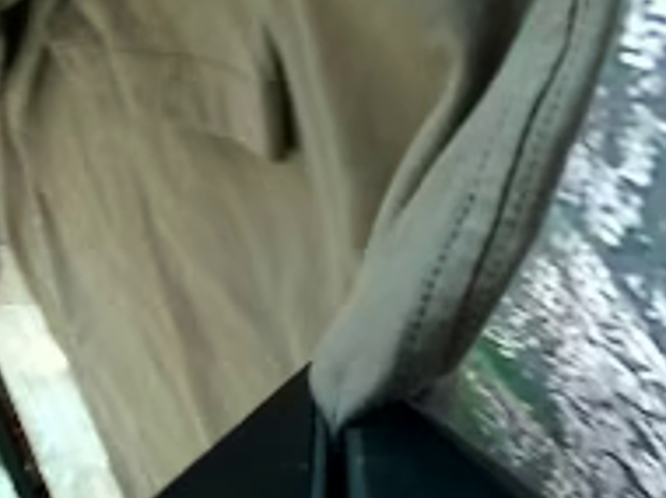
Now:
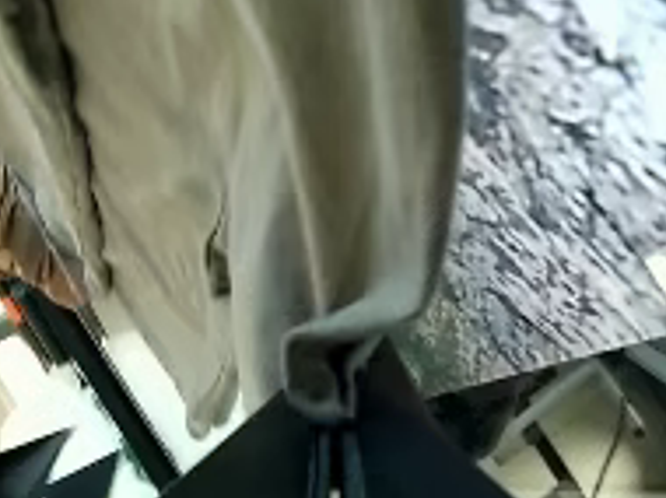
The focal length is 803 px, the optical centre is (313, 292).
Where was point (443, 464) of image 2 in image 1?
on the gripper
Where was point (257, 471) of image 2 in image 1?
on the gripper
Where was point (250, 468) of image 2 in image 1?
on the gripper
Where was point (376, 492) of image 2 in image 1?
on the gripper
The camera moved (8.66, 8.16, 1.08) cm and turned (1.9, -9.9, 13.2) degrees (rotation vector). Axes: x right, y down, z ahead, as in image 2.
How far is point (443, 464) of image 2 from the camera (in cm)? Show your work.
Same point in image 1: it moves with the camera, so can't triangulate
Depth: about 11.7 cm
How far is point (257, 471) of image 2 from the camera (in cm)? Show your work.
Same point in image 1: it moves with the camera, so can't triangulate
Depth: about 11.3 cm
